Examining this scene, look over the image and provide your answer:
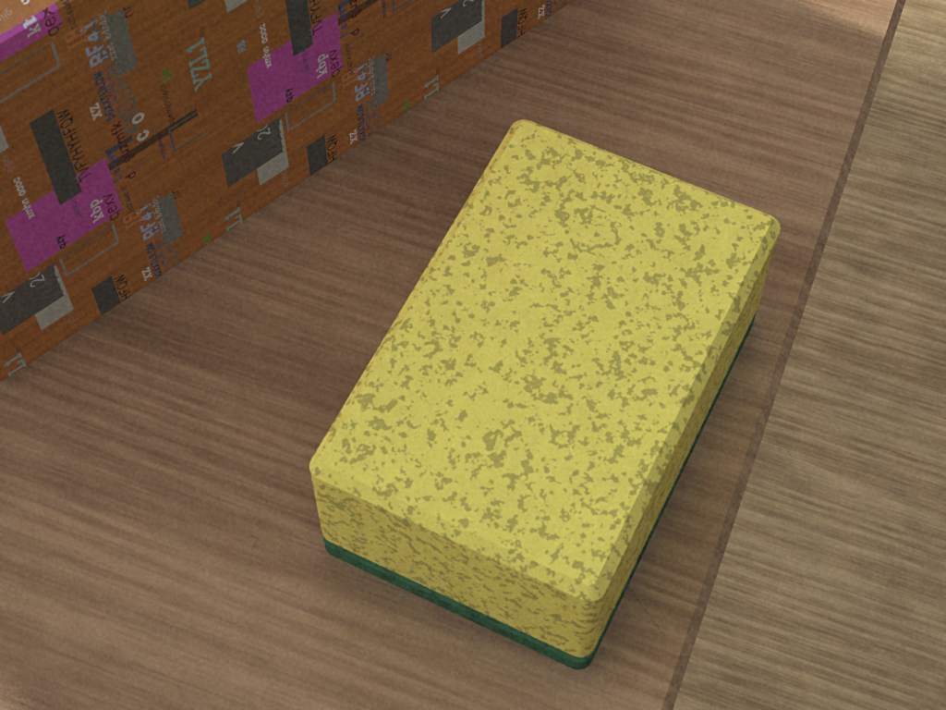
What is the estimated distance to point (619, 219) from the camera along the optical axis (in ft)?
1.044

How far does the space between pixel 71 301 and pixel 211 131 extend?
0.148 feet

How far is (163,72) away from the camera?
0.309m

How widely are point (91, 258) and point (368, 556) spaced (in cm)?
8.2

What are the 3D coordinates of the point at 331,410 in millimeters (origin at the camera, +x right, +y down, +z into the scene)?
(-29, 11, 341)

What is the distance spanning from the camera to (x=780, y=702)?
110.1 cm

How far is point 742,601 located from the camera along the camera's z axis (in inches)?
44.70

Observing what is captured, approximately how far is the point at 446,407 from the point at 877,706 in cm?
87.3

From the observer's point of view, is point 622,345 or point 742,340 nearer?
point 622,345

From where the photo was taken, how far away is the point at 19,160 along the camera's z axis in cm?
29.9

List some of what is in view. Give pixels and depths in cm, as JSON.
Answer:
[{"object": "sponge", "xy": [543, 390], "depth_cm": 30.0}]

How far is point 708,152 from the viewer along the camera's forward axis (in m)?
0.373

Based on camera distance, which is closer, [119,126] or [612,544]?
[612,544]

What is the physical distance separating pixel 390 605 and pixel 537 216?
0.079 meters

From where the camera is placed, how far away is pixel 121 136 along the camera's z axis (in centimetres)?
31.4

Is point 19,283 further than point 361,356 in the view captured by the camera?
No

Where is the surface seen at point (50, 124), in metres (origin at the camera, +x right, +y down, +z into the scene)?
(-0.075, -0.041, 0.298)

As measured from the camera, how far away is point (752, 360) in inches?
13.65
